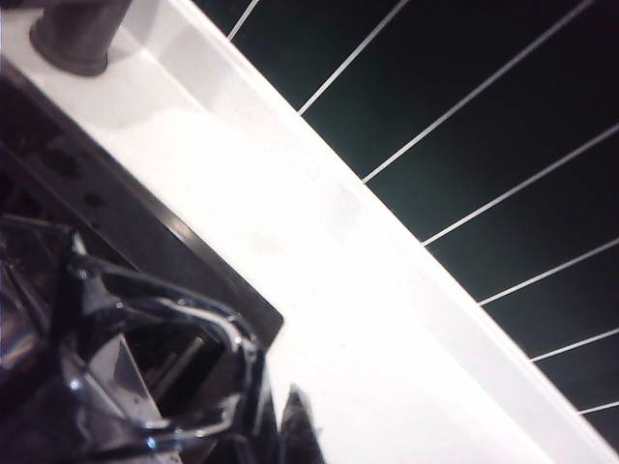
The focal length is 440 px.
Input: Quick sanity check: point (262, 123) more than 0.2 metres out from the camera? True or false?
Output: true
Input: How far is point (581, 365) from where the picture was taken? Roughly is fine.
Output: 0.39 metres
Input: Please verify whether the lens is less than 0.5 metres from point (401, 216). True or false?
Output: true
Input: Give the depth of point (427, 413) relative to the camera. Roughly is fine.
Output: 0.36 metres
